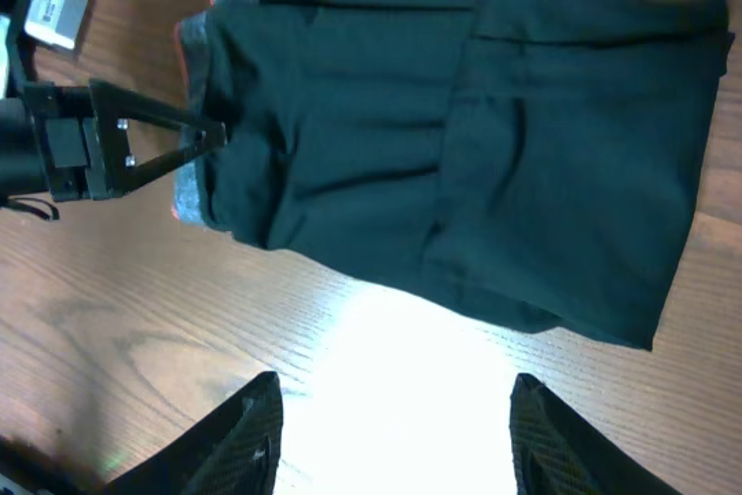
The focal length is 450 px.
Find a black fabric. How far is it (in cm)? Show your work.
Position in the image: (463, 153)
Edges: (198, 173), (698, 173)
Size in pixels = 698 - 198 = 500 px
Actual size ~ 33.2 cm
Distance from the camera = focal length * actual size / size in pixels = 450 * 33.2 / 500 = 29.9 cm
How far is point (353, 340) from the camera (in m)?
0.334
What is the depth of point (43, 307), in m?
0.440
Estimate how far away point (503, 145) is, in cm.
27.2
